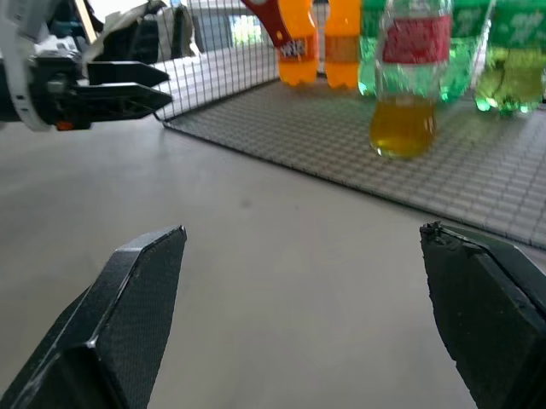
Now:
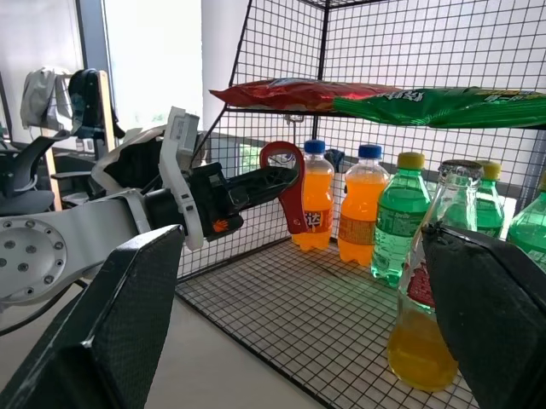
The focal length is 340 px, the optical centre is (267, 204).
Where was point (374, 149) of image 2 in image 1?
out of view
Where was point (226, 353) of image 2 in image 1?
[220, 157]
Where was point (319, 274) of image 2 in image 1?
[308, 99]
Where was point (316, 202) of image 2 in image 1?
[298, 27]
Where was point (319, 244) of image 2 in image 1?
[307, 76]
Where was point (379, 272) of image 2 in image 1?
[366, 87]
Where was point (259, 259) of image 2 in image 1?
[249, 96]
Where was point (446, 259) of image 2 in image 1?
on the gripper
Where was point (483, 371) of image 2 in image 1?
on the gripper
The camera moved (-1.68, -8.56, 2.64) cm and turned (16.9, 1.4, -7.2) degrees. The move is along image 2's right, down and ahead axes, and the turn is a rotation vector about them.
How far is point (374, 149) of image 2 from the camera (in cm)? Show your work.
Match in image 1: out of view, so can't triangulate
Estimated depth ≈ 42.8 cm
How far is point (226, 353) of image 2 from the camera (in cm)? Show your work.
Match in image 1: (220, 157)
Lens distortion: small
With the camera's turn undone = (220, 157) rotated by (-16.9, -1.4, 7.2) degrees = (211, 252)
Shift in y = 252 - 353 = -101 px
Pixels from centre = 252 - 204 = 48 px
Depth = (focal length * move down - pixels from centre * move ahead) / shift = (340 * (-8.56) - 48 * 2.64) / (-101) = (-2910.4 - 126.72) / (-101) = -3037.12 / (-101) = 30.1 cm
